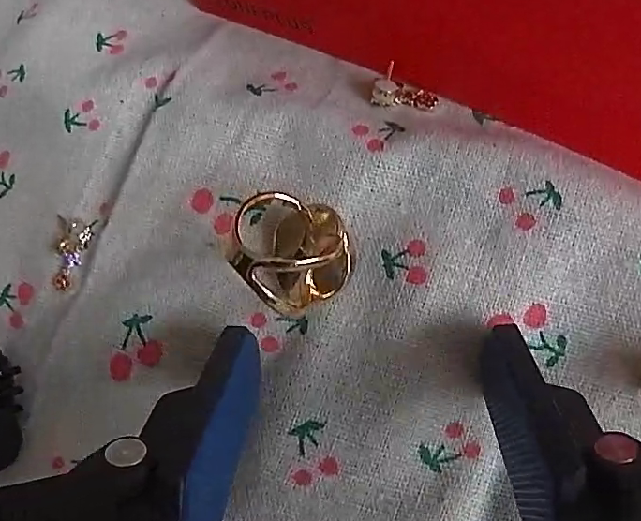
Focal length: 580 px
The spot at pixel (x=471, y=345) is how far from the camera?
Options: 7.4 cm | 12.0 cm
12.0 cm
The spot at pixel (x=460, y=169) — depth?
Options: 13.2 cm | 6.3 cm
13.2 cm
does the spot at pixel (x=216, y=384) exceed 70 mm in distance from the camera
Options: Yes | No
Yes
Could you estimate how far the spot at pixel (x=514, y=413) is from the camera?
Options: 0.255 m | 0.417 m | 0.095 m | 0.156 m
0.095 m
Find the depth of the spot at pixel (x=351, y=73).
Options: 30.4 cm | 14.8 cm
14.8 cm
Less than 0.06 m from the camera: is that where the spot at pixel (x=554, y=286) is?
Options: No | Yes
No
